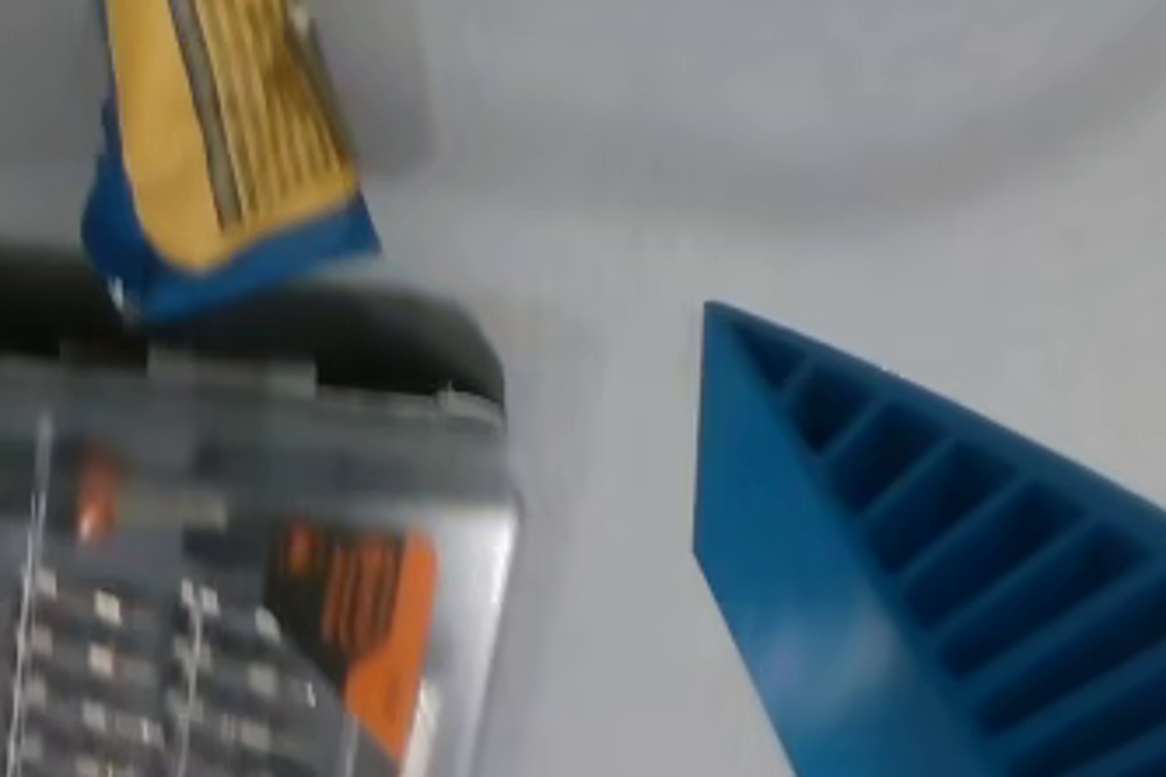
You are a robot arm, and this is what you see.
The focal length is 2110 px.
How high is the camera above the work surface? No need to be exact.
around 299 mm
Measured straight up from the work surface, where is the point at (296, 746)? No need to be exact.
around 24 mm
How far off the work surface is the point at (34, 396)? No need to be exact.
around 16 mm
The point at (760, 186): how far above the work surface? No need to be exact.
around 0 mm
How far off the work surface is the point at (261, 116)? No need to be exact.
around 30 mm
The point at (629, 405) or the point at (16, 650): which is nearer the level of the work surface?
the point at (629, 405)
